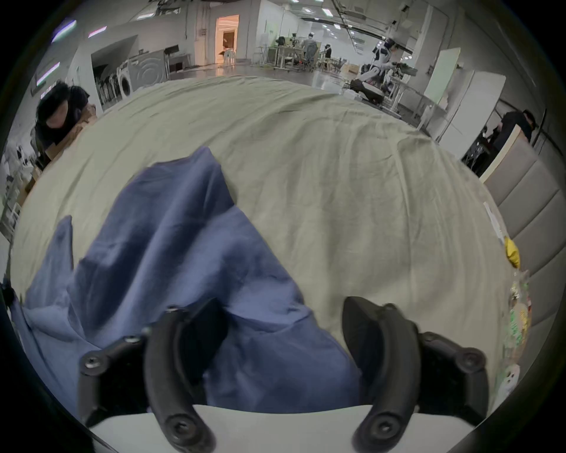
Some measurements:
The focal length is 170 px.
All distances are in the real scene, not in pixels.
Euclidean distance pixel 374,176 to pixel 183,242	21.3 centimetres
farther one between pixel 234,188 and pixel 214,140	Pixel 214,140
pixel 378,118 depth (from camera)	33.8 centimetres
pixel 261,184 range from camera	14.8 centimetres
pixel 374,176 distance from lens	18.0 centimetres
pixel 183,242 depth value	11.7 centimetres
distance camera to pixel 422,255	12.8 centimetres
